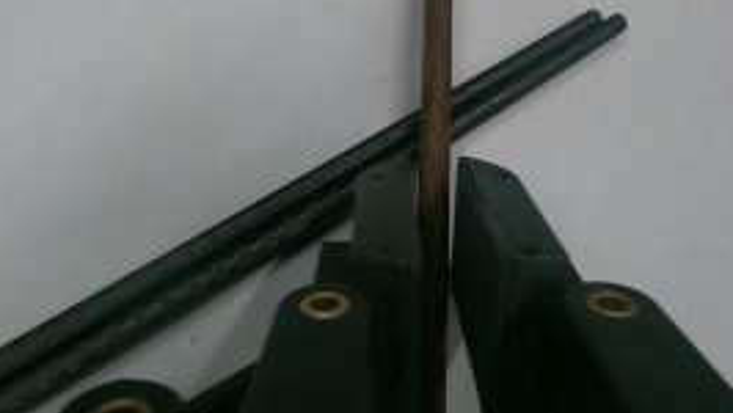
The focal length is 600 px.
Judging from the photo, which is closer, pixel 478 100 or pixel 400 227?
pixel 400 227

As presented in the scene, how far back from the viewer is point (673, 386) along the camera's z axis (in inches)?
2.21

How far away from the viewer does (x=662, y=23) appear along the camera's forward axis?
0.455ft

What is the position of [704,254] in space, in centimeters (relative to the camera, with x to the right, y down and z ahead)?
(6.7, 1.0, 11.8)

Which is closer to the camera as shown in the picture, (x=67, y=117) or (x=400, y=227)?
(x=400, y=227)

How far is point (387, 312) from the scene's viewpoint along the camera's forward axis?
76mm

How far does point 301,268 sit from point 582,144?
0.211 feet

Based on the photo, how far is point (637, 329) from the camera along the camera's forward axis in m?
0.06

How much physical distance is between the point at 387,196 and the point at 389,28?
0.06m

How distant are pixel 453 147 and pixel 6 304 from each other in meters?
0.09

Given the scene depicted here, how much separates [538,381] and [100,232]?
3.25 inches

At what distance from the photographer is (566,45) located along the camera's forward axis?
132 millimetres

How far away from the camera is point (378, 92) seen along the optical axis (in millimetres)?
128

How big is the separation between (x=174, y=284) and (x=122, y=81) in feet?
0.15

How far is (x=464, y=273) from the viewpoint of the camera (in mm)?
89

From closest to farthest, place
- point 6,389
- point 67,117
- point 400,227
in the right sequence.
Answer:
point 400,227 < point 6,389 < point 67,117

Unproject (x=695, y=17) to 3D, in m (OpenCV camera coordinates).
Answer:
(0.080, -0.046, 0.140)

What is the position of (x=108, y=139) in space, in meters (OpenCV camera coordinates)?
(-0.052, -0.014, 0.120)

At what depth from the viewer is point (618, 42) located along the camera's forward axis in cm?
13.6

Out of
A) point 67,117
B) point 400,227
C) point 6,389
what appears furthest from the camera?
point 67,117

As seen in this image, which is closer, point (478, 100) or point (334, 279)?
point (334, 279)

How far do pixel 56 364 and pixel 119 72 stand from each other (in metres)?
0.06

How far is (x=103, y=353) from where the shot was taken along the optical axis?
0.342ft
